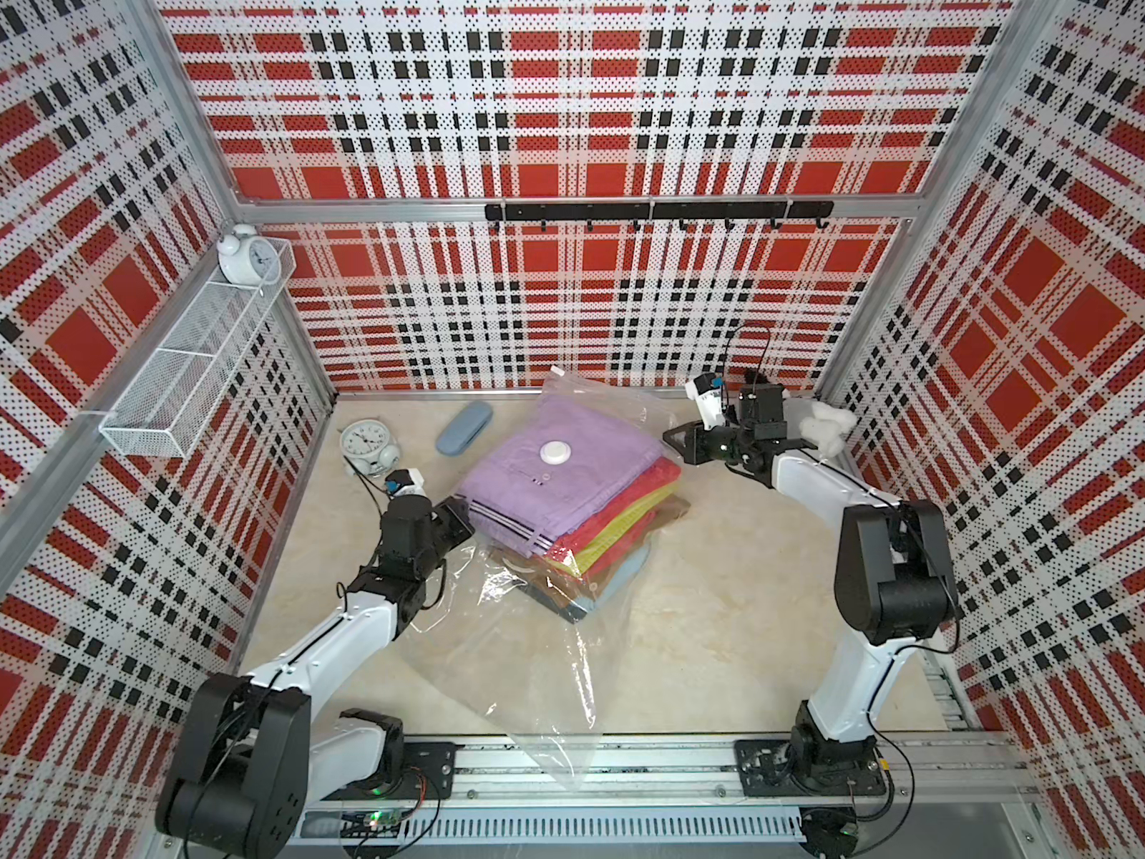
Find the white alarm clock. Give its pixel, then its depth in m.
(250, 259), 0.817 m
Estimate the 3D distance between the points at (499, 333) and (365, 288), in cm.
29.0
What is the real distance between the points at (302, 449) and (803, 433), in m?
1.064
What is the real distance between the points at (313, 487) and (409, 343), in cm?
37.3
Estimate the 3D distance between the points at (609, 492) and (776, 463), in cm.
25.7
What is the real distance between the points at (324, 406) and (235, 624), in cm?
52.9
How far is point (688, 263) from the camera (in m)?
1.038
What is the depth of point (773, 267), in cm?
102.8
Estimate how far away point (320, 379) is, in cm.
120.0
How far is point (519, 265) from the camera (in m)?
1.036
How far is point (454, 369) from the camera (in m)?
1.250
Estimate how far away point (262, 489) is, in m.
1.017
